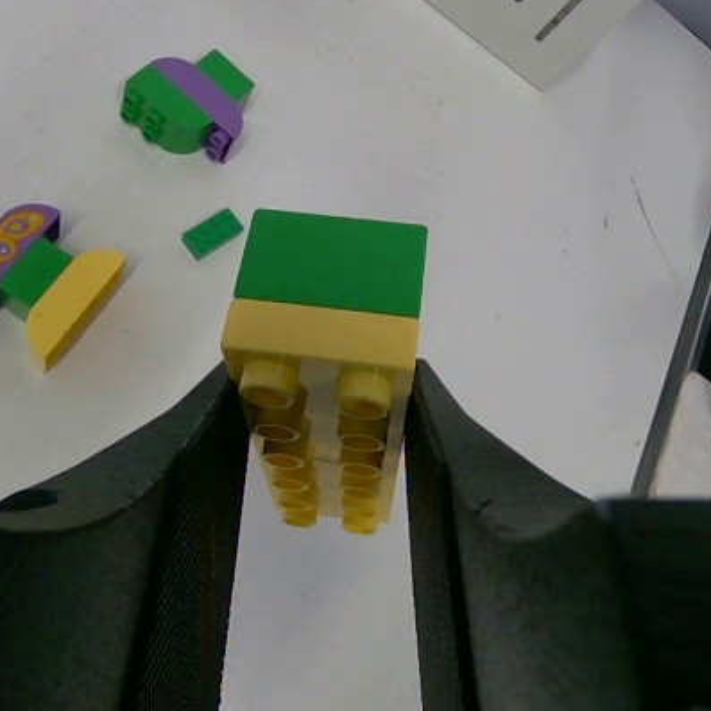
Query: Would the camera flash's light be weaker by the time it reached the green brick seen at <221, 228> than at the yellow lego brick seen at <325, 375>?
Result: yes
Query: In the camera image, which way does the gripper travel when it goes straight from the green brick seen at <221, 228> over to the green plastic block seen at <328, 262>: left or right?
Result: right
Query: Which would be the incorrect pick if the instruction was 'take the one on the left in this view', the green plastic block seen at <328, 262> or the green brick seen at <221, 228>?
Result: the green plastic block
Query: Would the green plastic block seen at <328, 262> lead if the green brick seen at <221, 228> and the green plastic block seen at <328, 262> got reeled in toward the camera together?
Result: yes
